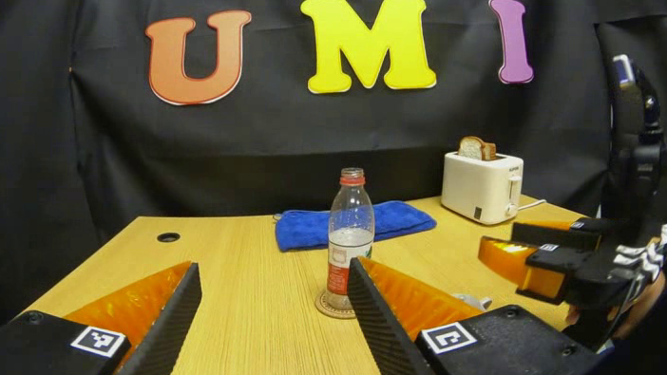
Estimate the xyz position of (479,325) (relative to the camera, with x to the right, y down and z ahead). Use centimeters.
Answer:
(5.0, 5.3, 8.3)

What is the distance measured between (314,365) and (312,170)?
531 mm

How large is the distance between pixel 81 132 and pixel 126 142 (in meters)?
0.152

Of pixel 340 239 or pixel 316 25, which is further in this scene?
pixel 316 25

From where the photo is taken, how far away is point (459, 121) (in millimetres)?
764

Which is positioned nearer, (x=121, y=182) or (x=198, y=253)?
(x=198, y=253)

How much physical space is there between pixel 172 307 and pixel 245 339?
269 millimetres

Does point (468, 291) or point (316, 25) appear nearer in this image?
point (468, 291)

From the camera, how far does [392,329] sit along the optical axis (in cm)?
9.6

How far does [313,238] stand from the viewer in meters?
0.590

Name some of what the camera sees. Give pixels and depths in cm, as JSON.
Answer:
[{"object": "bottle", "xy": [351, 232], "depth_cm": 35.4}, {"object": "coaster", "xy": [331, 309], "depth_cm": 38.1}]

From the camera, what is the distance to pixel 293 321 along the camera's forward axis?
1.181ft

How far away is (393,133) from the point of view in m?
0.744

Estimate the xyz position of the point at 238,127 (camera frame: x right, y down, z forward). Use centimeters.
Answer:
(-22.9, -16.2, 69.2)

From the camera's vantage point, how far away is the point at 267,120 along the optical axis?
69.6cm

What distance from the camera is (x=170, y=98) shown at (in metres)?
0.656

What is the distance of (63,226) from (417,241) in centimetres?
86.7

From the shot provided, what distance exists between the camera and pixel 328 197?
76.9 cm
